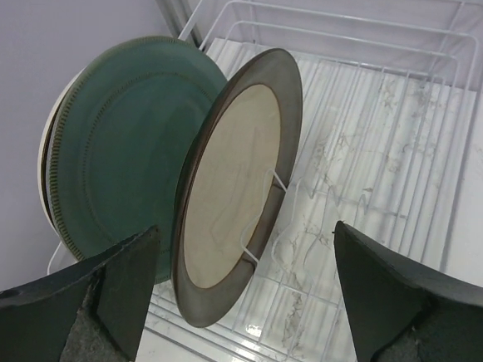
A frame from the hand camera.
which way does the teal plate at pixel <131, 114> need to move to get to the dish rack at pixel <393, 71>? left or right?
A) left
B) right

B

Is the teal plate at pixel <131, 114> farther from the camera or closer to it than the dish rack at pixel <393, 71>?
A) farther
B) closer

B

